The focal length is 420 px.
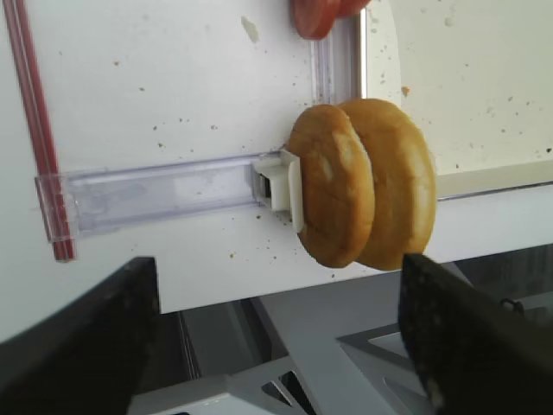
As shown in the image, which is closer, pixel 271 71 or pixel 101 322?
pixel 101 322

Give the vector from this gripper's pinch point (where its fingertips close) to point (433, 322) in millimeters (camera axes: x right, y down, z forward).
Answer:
(35, 3, -23)

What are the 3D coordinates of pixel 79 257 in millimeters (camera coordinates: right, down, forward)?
(-119, 42, 257)

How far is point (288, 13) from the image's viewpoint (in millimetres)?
254

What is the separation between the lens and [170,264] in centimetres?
27.2

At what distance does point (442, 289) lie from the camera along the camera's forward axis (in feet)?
0.310

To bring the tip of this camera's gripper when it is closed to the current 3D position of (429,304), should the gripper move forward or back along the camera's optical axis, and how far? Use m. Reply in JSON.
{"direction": "back", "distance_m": 0.021}

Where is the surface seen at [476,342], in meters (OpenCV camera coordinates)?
(0.037, 0.029, 0.079)

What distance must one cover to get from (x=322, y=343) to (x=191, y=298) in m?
0.306

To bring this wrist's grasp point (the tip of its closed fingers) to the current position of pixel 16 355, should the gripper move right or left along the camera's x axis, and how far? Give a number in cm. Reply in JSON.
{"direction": "left", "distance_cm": 4.3}

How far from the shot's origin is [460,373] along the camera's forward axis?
0.086 meters

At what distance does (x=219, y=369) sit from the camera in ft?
2.194

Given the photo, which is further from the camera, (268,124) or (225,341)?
(225,341)

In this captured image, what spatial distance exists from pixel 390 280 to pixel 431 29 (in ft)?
1.451

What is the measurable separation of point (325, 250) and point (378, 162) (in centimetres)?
5.3

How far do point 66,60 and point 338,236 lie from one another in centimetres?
17.3

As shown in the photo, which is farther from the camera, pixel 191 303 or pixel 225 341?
pixel 225 341

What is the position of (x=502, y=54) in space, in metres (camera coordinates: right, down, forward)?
(0.155, -0.092, 0.294)

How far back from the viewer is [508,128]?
0.310 m

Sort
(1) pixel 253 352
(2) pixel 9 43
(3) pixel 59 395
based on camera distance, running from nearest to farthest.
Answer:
1. (3) pixel 59 395
2. (2) pixel 9 43
3. (1) pixel 253 352

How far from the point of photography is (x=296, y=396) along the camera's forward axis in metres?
0.461

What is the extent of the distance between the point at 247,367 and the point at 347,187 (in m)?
0.521

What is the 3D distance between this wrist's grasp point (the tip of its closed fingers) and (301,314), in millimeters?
485

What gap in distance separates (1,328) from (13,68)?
0.152 metres

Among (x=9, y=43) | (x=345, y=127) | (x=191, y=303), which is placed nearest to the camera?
(x=345, y=127)

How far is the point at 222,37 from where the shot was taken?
24.8 cm

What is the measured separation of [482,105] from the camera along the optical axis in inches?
11.81
